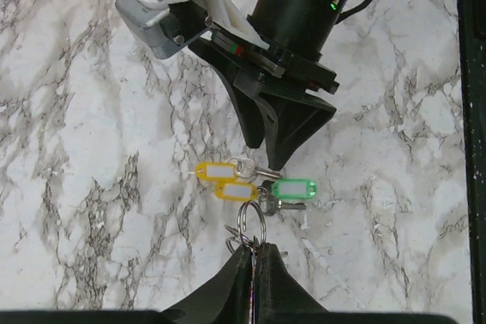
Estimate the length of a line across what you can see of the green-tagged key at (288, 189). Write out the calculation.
Physical size ~ 4.9 cm
Edge pixels: (272, 189), (316, 189)
Size in the image = 316 - 272 = 44 px
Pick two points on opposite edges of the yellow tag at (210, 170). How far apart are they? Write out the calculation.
Physical size ~ 4.1 cm
Edge pixels: (195, 170), (233, 172)
Size in the image = sqrt((233 - 195)**2 + (172 - 170)**2) = 38 px
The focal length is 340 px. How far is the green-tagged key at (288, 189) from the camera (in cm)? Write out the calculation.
Depth = focal length * physical size / size in the image = 340 * 4.9 / 44 = 37.9 cm
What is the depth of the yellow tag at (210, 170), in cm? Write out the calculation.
Depth = focal length * physical size / size in the image = 340 * 4.1 / 38 = 36.7 cm
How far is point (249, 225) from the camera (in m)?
0.36
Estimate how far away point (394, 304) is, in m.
0.34
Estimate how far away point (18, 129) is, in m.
0.40
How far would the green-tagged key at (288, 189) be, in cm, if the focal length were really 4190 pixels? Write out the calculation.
Depth = focal length * physical size / size in the image = 4190 * 4.9 / 44 = 466.6 cm
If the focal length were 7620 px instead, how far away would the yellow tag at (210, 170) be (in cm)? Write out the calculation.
Depth = focal length * physical size / size in the image = 7620 * 4.1 / 38 = 822.2 cm
